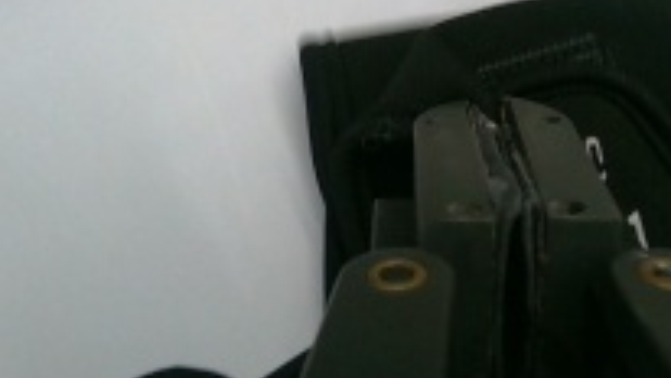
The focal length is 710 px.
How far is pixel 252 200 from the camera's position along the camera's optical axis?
151 millimetres

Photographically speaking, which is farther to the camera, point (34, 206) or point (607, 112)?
point (34, 206)

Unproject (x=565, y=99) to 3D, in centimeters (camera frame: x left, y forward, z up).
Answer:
(-4.5, 13.2, 1.7)

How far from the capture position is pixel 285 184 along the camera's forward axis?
15.1 cm

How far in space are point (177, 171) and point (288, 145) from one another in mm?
24

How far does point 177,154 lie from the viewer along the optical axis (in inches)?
6.15

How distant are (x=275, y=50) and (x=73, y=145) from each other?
0.048 meters

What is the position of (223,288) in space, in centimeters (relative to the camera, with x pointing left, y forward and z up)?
(2.1, 14.4, -1.9)

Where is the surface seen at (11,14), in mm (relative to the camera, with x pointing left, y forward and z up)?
(76, 175, 42)

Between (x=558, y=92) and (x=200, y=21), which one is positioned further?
(x=200, y=21)

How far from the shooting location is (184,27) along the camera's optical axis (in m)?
0.169

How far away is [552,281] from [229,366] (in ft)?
0.260

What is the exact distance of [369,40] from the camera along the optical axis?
162 mm

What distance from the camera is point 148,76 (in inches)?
6.48

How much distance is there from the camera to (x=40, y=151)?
0.524ft

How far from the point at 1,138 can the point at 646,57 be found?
13.9 cm

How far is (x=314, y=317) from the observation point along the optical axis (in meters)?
0.139

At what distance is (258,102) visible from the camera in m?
0.159

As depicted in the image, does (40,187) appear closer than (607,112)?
No

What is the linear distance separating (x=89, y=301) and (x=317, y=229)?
4.6 cm

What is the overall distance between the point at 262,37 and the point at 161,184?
1.60 inches
